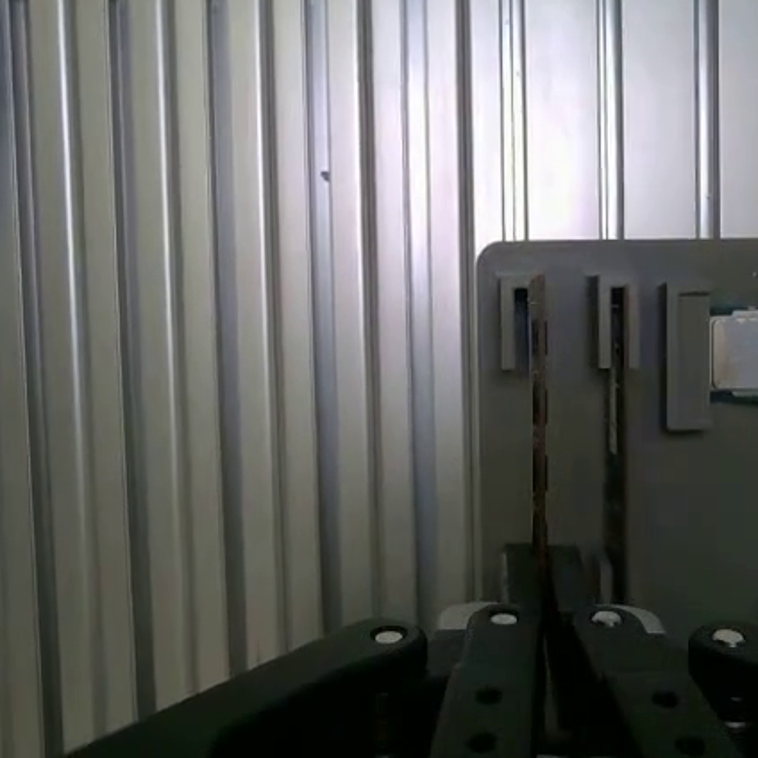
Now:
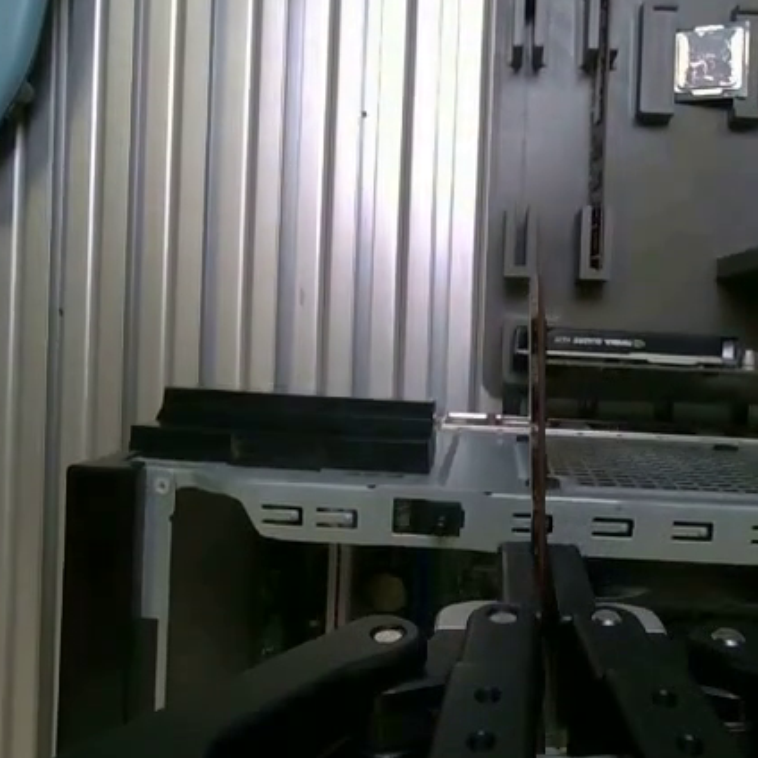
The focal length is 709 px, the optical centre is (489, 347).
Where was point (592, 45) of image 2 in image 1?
[604, 364]
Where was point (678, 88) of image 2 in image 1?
[714, 386]
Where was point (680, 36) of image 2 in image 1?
[714, 321]
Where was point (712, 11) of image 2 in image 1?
[752, 279]
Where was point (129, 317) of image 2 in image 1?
[52, 685]
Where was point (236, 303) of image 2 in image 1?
[181, 666]
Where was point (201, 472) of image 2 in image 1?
out of view
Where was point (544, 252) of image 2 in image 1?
hidden
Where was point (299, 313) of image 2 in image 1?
hidden
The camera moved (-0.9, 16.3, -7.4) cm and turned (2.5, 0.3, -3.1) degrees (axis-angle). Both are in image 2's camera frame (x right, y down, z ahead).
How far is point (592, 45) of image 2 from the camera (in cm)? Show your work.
Same point in image 1: (604, 364)
Lens distortion: small
Without the rotation = (604, 364) rotated by (-2.5, -0.3, 3.1) degrees = (599, 401)
Disparity in y = 401 - 45 = 356 px
Pixels from centre = 401 - 347 = 54 px
Depth = (focal length * move down - pixels from centre * move ahead) / disparity = (709 * 16.3 - 54 * (-7.4)) / 356 = (11556.7 - (-399.6)) / 356 = 11956.3 / 356 = 33.6 cm
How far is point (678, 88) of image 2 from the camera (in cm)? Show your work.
Same point in image 1: (714, 386)
Lens distortion: small
Without the rotation = (714, 386) rotated by (-2.5, -0.3, 3.1) degrees = (707, 429)
Disparity in y = 429 - 88 = 341 px
Pixels from centre = 429 - 347 = 82 px
Depth = (focal length * move down - pixels from centre * move ahead) / disparity = (709 * 16.3 - 82 * (-7.4)) / 341 = (11556.7 - (-606.8)) / 341 = 12163.5 / 341 = 35.7 cm
